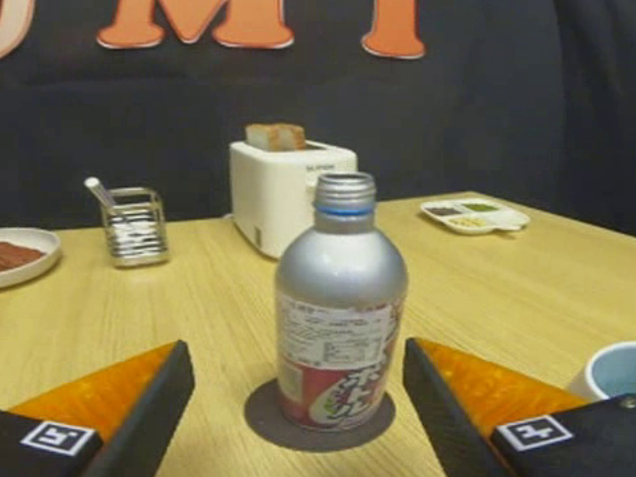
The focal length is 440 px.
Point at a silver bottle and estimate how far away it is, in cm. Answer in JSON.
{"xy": [340, 306], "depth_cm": 19.0}
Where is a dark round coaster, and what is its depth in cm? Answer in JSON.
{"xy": [327, 441], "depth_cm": 22.0}
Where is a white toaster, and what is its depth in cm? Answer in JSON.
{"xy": [280, 193], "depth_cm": 48.5}
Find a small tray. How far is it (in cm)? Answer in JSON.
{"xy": [476, 217], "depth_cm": 62.3}
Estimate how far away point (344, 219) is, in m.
0.196
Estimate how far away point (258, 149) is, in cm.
57.5
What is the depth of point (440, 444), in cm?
10.4
